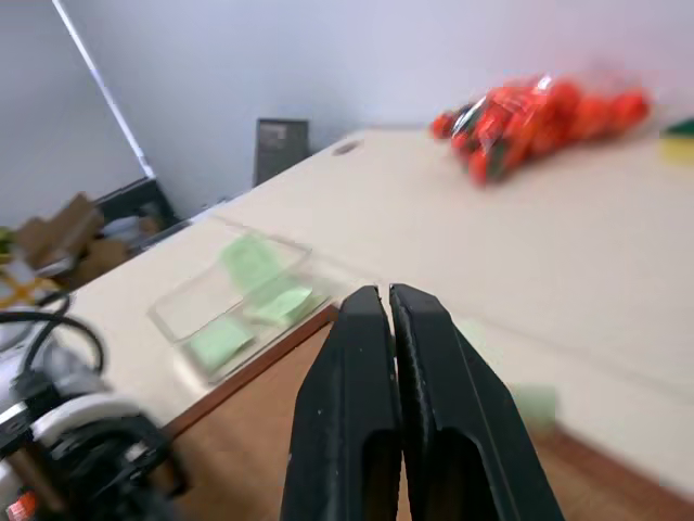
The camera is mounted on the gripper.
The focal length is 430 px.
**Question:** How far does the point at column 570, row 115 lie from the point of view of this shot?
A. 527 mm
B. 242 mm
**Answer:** A

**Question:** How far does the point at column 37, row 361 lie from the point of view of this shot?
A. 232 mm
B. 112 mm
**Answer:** A

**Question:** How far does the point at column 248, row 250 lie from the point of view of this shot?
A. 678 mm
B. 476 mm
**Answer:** B

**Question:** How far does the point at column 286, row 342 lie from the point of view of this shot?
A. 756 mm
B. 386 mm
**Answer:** B

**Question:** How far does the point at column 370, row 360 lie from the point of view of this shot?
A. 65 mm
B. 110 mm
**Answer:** A

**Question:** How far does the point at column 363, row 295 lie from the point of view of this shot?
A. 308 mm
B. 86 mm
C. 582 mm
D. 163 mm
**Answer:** B

